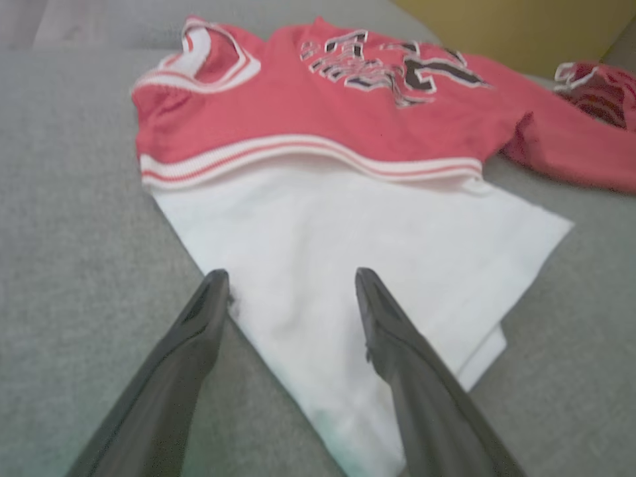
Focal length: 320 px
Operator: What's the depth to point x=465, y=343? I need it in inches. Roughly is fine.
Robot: 4 in from the camera.
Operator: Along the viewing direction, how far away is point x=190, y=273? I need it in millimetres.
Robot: Around 112 mm.
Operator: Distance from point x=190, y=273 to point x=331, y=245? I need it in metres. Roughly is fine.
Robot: The distance is about 0.05 m.
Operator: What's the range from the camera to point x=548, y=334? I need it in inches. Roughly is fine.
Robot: That's 6 in.
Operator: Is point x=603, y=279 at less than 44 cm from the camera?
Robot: yes
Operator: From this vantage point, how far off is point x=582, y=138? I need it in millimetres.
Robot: About 243 mm.
